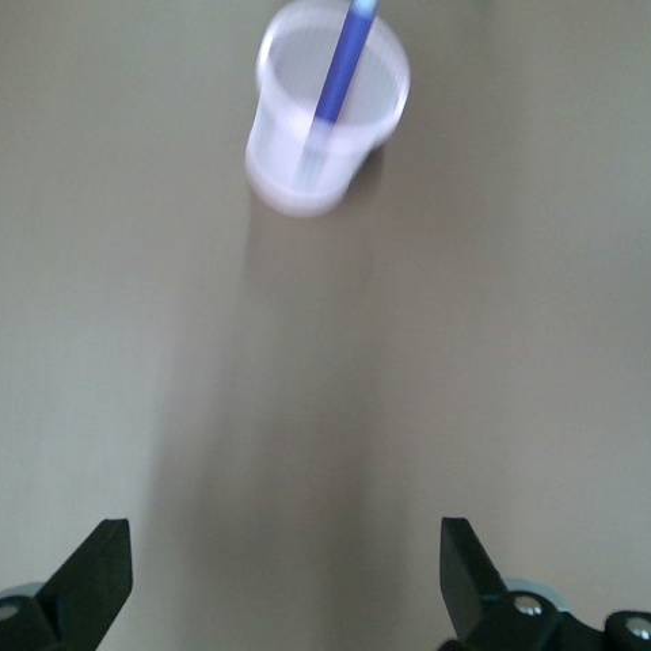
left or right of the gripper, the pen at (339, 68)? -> right
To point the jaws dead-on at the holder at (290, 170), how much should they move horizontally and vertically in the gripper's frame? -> left: 0.9 cm / up: 15.0 cm
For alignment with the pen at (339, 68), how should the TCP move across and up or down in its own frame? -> right: 2.0 cm / up: 18.9 cm
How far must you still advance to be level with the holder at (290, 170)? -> about 18.7 cm
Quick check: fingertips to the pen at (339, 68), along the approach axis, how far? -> about 12.5 cm
